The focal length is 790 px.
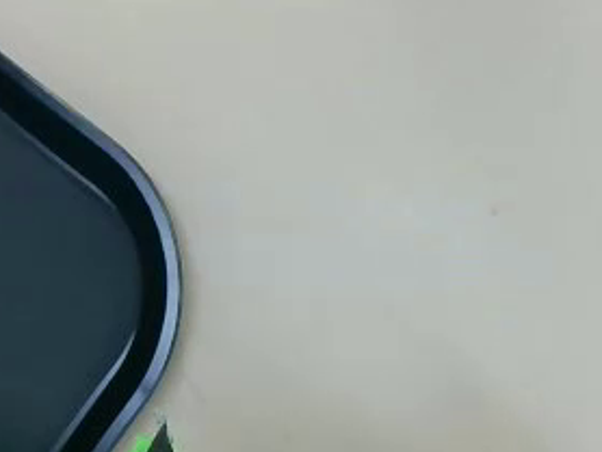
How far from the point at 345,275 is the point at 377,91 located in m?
0.064

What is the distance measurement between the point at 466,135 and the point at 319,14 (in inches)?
2.64

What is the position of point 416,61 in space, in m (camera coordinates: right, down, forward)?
(0.040, -0.058, 0.268)

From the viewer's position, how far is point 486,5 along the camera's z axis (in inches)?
10.75

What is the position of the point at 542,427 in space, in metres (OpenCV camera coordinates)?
(0.080, 0.067, 0.247)

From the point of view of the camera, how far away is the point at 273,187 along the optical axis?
0.850 feet

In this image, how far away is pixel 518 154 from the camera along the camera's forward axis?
26.3cm

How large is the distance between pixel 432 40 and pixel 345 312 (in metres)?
0.101

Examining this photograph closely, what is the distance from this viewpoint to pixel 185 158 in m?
0.260

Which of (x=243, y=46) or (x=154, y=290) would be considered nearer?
(x=154, y=290)

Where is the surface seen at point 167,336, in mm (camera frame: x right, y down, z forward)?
(-41, 34, 239)

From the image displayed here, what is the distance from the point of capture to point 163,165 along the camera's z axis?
25.9 cm

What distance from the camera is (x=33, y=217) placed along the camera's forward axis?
0.251 metres

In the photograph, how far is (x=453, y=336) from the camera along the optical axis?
25.2 centimetres

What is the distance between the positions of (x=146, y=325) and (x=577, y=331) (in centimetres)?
14.3

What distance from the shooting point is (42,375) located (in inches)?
9.53

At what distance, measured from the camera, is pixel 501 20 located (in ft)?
0.893

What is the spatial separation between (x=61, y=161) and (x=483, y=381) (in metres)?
0.158

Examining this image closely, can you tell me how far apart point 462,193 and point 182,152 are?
9.5 centimetres
